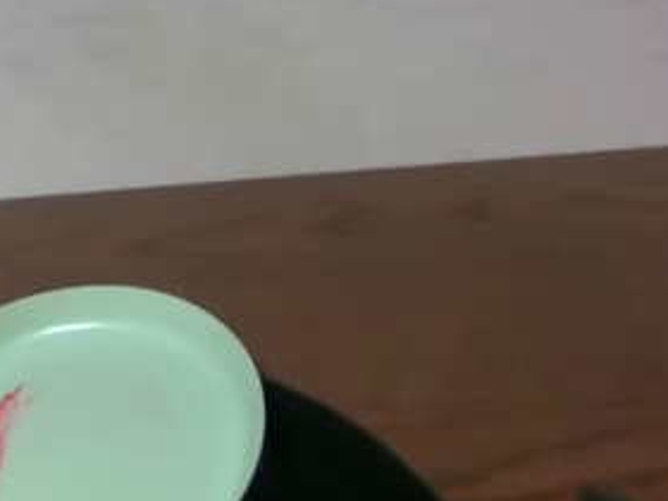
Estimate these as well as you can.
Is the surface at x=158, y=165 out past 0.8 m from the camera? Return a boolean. false
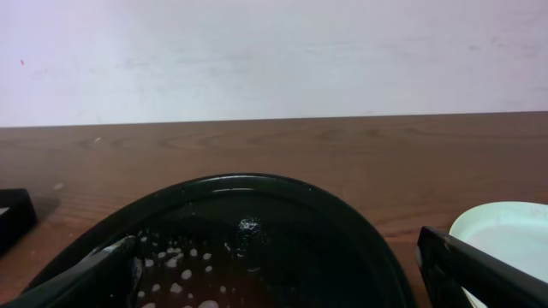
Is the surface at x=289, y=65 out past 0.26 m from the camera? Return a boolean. true
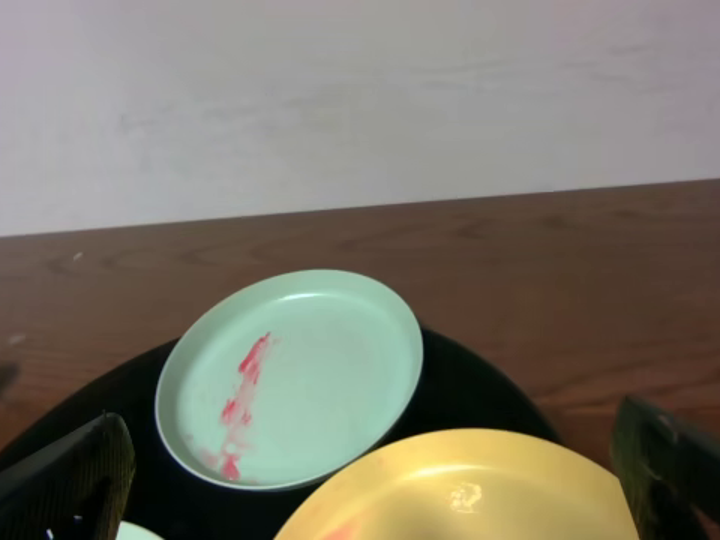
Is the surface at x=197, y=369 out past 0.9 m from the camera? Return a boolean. false
